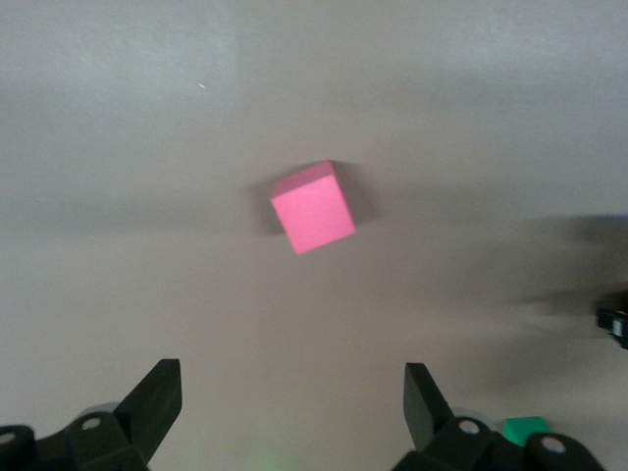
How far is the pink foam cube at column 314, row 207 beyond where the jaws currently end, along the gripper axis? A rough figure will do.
It's 18 cm.
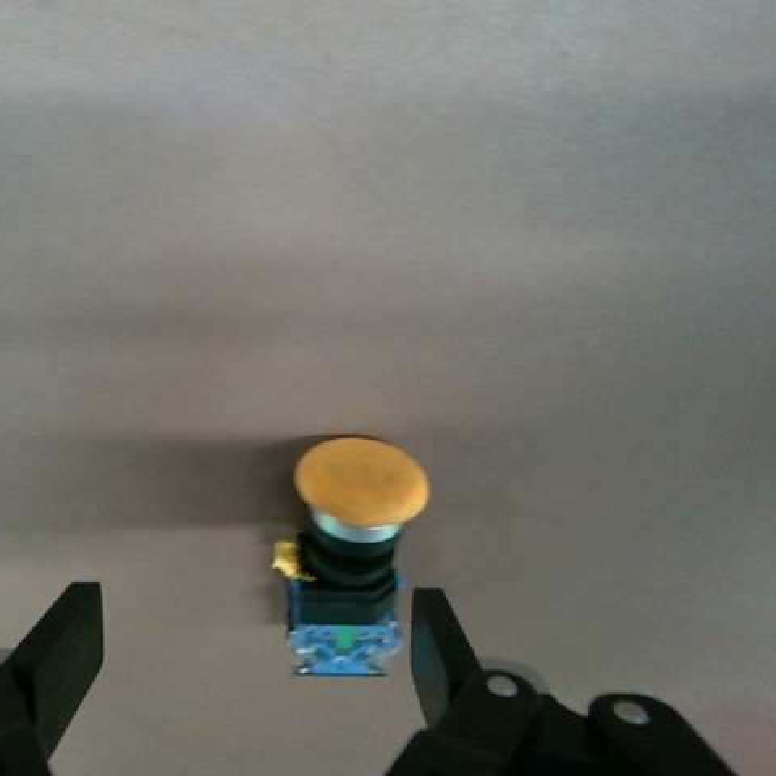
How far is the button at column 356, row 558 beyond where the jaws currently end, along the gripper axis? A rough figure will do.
It's 2 cm.
